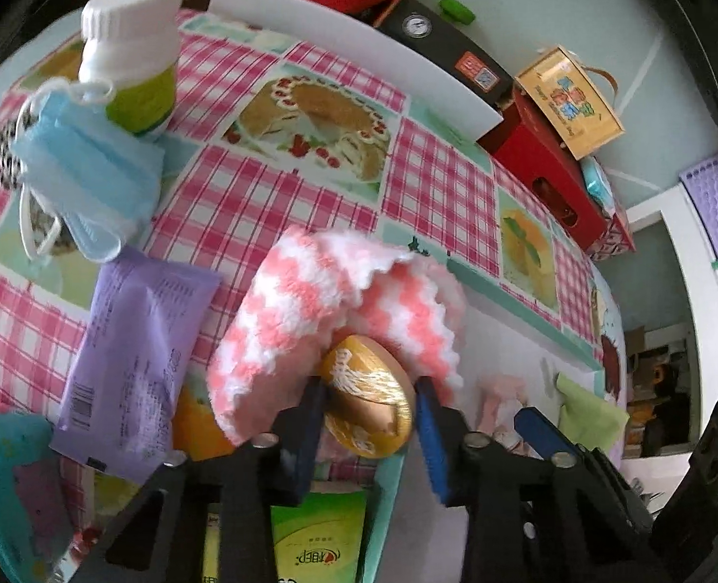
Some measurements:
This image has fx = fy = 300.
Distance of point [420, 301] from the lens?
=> 11.8 centimetres
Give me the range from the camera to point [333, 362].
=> 11.3 centimetres
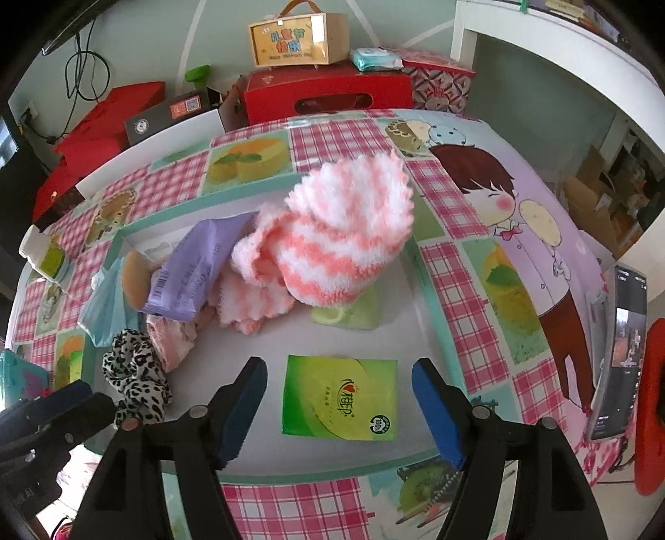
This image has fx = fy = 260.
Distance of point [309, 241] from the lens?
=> 13.4 centimetres
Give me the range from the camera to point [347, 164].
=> 13.0 centimetres
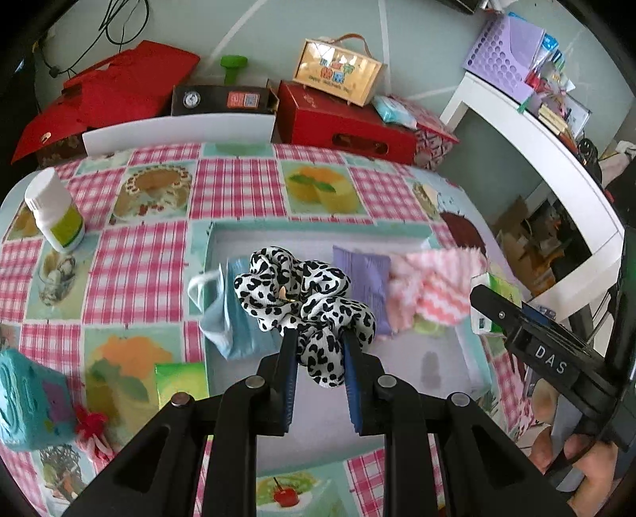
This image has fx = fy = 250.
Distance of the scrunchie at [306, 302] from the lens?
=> 13.2 centimetres
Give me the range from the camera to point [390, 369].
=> 22.7 centimetres
